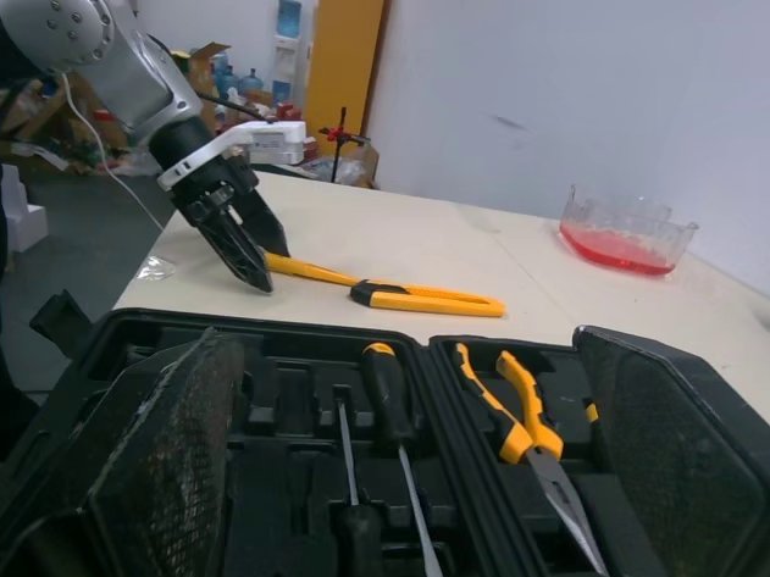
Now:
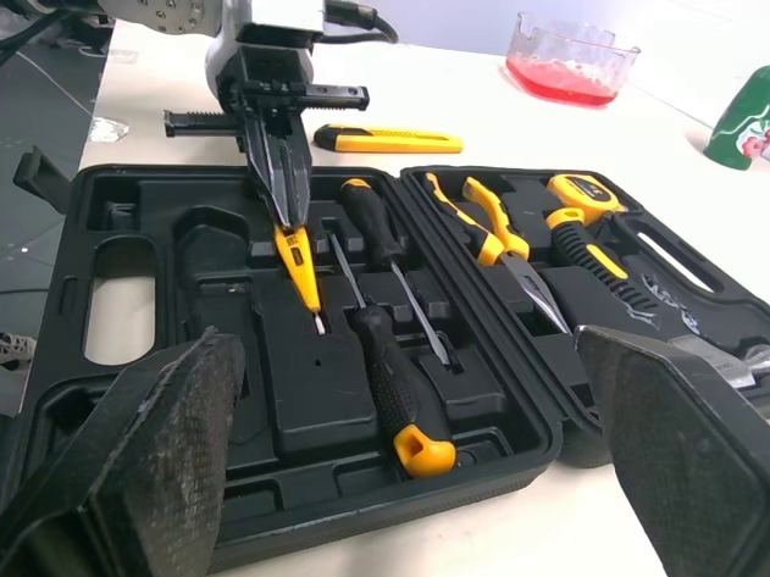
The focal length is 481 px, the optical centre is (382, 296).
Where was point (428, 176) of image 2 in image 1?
[459, 347]
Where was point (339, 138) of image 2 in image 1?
[375, 295]
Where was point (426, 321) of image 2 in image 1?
[425, 530]
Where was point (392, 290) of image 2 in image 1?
[392, 484]
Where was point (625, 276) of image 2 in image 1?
hidden
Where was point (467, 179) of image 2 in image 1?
[502, 353]
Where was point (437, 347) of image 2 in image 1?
[431, 569]
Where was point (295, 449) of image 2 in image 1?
out of view
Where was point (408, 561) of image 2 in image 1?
out of view
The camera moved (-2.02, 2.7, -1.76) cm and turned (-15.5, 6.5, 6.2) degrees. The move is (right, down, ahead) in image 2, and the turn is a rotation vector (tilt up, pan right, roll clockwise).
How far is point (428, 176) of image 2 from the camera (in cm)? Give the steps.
Match in image 1: (459, 347)
Lens distortion: small
With the camera's turn undone = (459, 347) rotated by (15.5, -6.5, -6.2) degrees = (402, 211)
Disparity in y = 211 - 176 = 35 px
Pixels from centre = 211 - 296 = -85 px
Depth = (focal length · move down - pixels from centre · move ahead) / disparity = (481 · 2.7 - (-85) · (-1.76)) / 35 = (1298.7 - 149.6) / 35 = 1149.1 / 35 = 32.8 cm
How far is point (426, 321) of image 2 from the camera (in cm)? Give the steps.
Match in image 1: (425, 530)
Lens distortion: small
With the camera's turn undone = (425, 530) rotated by (15.5, -6.5, -6.2) degrees = (385, 381)
Disparity in y = 381 - 321 = 60 px
Pixels from centre = 381 - 296 = 85 px
Depth = (focal length · move down - pixels from centre · move ahead) / disparity = (481 · 2.7 - 85 · (-1.76)) / 60 = (1298.7 - (-149.6)) / 60 = 1448.3 / 60 = 24.1 cm
